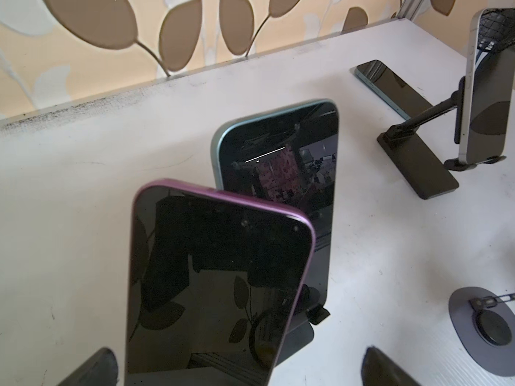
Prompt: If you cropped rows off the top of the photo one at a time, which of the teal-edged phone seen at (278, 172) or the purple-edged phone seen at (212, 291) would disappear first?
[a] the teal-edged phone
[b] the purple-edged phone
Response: [a] the teal-edged phone

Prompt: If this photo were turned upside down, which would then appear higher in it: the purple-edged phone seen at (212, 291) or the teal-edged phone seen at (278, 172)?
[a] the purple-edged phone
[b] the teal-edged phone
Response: [a] the purple-edged phone

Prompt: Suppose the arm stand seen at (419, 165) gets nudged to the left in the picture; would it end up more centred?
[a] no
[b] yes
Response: [b] yes

